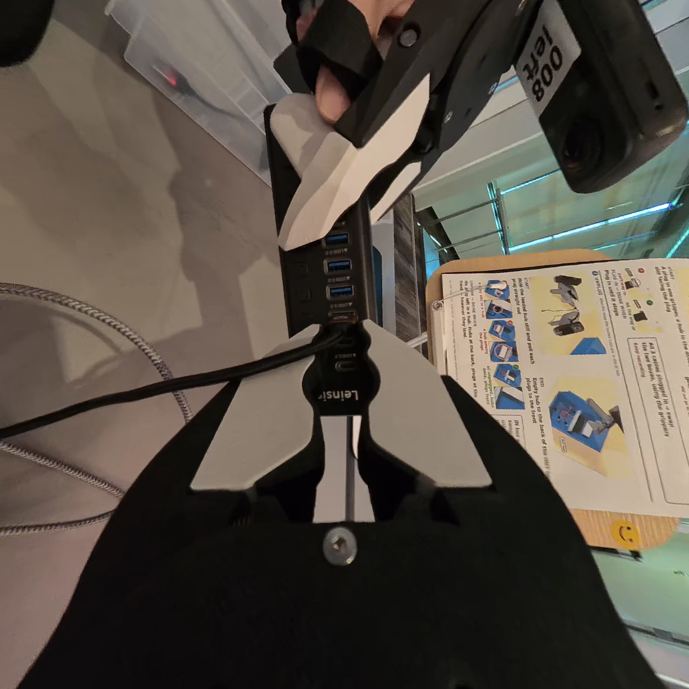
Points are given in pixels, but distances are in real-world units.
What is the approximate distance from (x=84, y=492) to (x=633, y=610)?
15.221ft

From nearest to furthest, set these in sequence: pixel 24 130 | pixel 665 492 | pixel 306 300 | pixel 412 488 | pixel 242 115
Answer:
pixel 412 488
pixel 306 300
pixel 24 130
pixel 242 115
pixel 665 492

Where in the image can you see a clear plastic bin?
[209, 85]

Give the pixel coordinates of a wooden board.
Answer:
(590, 530)

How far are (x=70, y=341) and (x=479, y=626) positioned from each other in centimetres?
24.1

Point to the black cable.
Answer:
[186,380]

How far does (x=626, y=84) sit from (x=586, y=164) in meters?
0.03

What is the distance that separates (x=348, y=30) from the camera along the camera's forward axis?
112 millimetres

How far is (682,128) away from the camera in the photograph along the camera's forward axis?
11.1 cm

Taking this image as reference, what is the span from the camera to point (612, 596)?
2.95 meters

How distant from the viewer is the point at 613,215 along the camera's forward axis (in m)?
4.24

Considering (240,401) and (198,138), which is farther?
(198,138)

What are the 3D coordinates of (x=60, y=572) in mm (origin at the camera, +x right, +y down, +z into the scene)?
(-162, 130, 165)

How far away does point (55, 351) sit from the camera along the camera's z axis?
17.5 centimetres

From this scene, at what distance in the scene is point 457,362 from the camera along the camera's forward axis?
14.47 inches

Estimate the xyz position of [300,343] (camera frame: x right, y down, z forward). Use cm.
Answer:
(-1.8, 0.0, 11.5)

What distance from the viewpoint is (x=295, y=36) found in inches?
6.41

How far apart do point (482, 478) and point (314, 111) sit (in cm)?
15.8

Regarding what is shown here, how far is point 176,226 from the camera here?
0.811ft

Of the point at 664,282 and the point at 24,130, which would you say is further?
the point at 664,282
